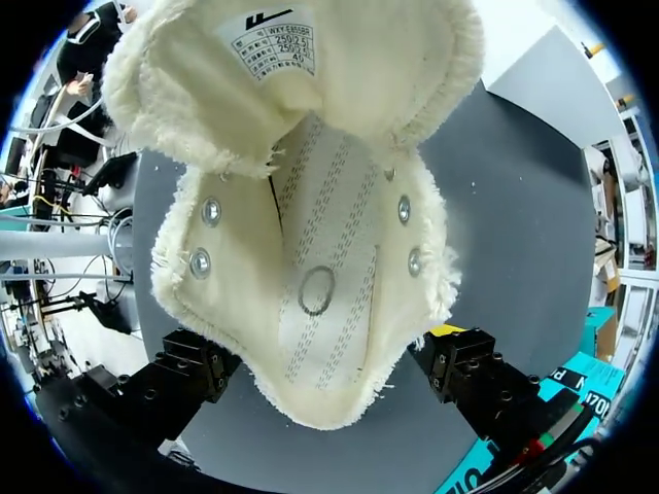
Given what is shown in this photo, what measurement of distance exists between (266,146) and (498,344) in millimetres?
251

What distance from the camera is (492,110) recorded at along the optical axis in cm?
15.0

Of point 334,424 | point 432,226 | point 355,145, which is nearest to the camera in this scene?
point 432,226

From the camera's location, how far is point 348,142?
14.5 cm

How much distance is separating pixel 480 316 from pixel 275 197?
0.196m

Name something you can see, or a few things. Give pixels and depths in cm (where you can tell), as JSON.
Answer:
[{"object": "tongue", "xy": [310, 62]}, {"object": "printed label", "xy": [273, 53]}, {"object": "shoe", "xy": [310, 258], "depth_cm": 14.0}]

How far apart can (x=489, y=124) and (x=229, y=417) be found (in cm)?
39.7

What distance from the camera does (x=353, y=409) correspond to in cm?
10.6

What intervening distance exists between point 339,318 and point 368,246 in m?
0.052

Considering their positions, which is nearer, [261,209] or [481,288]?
[261,209]

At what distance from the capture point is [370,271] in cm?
14.1

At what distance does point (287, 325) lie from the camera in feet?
0.454

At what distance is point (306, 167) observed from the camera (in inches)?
5.56

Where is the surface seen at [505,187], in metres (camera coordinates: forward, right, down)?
(0.152, 0.165, -0.054)

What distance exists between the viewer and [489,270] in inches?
6.01

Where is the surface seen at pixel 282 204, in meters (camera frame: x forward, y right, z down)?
(0.141, -0.032, -0.027)

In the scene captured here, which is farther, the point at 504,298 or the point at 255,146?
the point at 504,298

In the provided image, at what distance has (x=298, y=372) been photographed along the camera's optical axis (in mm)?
137
